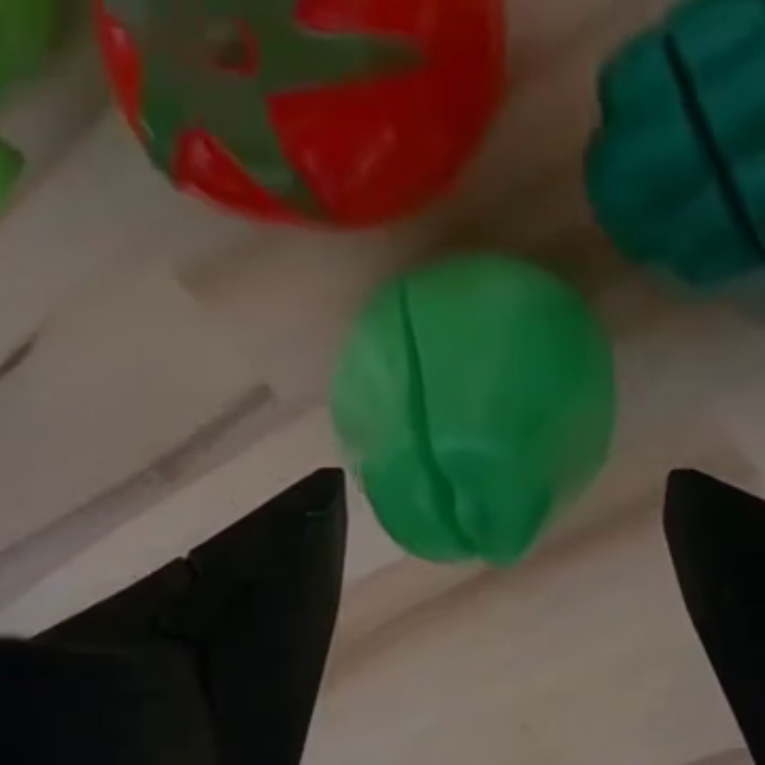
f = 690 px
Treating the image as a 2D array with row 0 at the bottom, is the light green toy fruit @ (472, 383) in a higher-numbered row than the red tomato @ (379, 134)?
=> no
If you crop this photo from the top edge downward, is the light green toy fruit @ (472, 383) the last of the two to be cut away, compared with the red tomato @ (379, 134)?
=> yes
